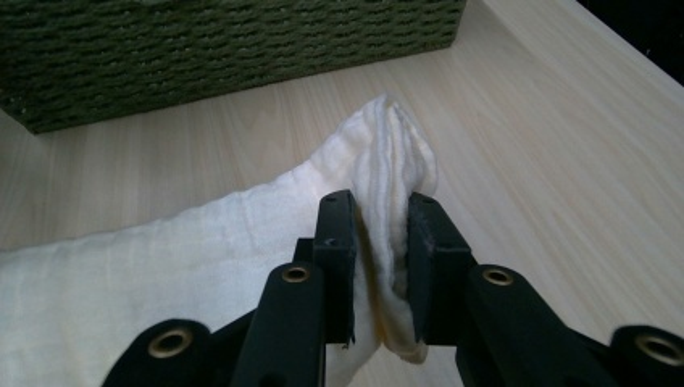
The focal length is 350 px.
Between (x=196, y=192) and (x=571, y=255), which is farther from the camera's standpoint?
(x=196, y=192)

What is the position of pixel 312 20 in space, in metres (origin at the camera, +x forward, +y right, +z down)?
(0.277, -0.023, -0.137)

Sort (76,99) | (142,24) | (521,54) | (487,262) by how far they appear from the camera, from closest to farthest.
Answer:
1. (487,262)
2. (142,24)
3. (76,99)
4. (521,54)

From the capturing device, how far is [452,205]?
243 mm

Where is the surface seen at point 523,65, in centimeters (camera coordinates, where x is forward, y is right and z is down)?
(31.7, 16.6, -11.7)

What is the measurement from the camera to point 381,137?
0.109m

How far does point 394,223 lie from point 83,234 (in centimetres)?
24.4

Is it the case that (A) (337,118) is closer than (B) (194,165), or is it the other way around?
(B) (194,165)

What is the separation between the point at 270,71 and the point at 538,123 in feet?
0.742

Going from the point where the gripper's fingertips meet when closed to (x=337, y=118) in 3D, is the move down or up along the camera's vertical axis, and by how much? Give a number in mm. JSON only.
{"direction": "up", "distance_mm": 68}

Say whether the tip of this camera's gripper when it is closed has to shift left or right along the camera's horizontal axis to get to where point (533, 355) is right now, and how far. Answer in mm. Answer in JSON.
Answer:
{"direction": "right", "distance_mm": 18}

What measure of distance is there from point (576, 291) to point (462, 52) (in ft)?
0.747

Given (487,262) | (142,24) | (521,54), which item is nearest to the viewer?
(487,262)

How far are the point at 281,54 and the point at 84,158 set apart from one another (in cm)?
17.8

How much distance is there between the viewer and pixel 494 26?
0.349 meters

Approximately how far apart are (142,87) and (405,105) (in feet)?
0.703

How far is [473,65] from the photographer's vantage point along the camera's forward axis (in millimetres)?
319

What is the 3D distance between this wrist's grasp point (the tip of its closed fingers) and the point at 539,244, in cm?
16.8

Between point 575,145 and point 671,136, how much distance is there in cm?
7.7

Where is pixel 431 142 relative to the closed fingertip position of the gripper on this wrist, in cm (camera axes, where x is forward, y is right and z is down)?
(16.0, 6.1, -4.6)

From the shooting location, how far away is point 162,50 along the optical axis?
26.0cm

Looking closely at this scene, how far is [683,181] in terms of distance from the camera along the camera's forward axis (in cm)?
24.8

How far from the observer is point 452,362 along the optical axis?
19.1cm

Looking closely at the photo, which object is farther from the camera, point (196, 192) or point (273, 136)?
point (273, 136)

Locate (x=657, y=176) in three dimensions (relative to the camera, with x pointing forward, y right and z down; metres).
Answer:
(0.251, 0.228, -0.012)

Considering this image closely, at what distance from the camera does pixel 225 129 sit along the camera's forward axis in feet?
0.937

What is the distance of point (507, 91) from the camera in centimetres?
30.0
